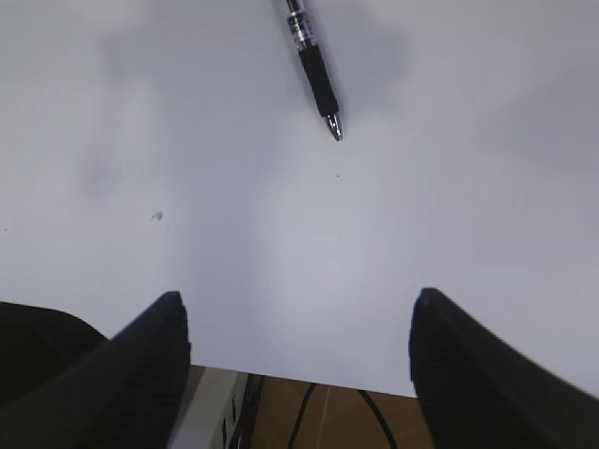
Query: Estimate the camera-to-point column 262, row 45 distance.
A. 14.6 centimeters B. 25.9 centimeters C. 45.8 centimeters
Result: B. 25.9 centimeters
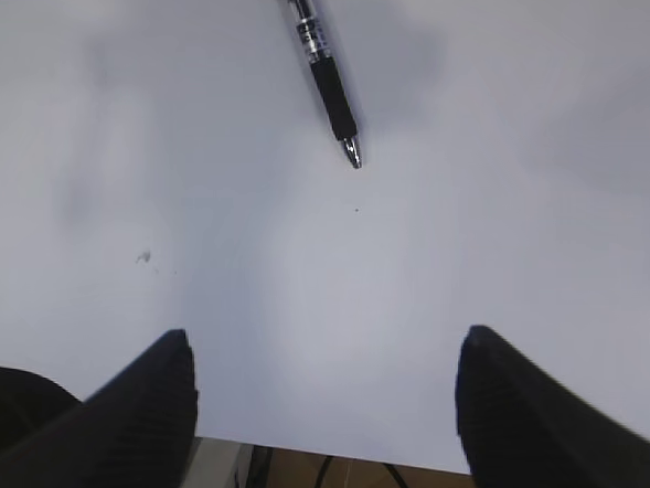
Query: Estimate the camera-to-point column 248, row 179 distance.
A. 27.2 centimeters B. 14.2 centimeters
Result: A. 27.2 centimeters
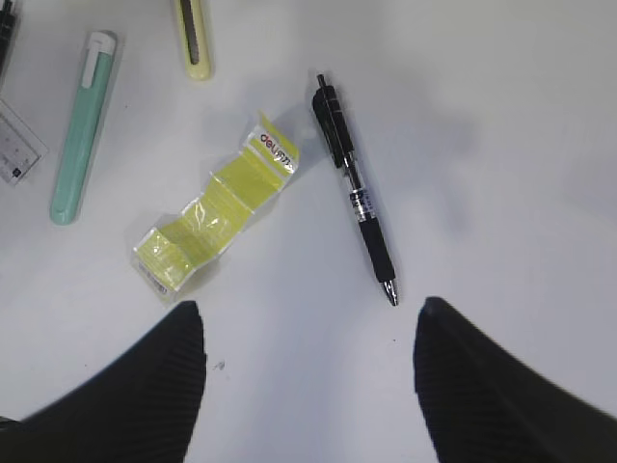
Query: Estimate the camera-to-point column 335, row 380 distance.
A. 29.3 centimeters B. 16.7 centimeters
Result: A. 29.3 centimeters
